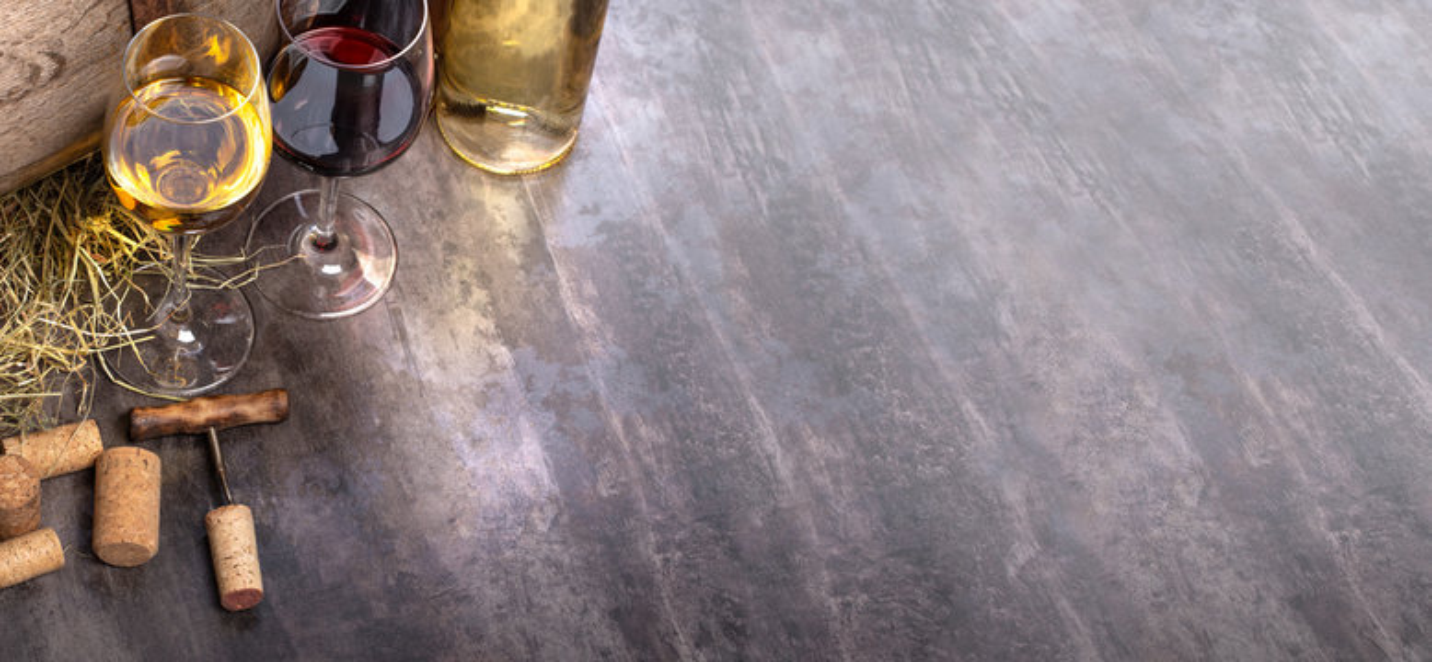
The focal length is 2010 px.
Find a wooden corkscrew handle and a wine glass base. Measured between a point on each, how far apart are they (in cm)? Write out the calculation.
Wooden corkscrew handle: pixel (208, 414), depth: about 84.4 cm
Wine glass base: pixel (317, 262), depth: about 91.5 cm
Offset across the image: about 7.4 cm
Depth offset = 91.5 - 84.4 = 7.1 cm
Straight-line distance = sqrt(offset across the image^2 + depth offset^2) = sqrt(7.4^2 + 7.1^2) = 10.3 cm
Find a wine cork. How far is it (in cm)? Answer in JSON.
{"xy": [126, 506], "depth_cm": 80.9}
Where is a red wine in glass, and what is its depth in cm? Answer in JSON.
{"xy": [345, 102], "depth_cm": 77.2}
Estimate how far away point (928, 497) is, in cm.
91.2
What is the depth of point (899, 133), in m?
1.03
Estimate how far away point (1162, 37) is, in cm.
111.7
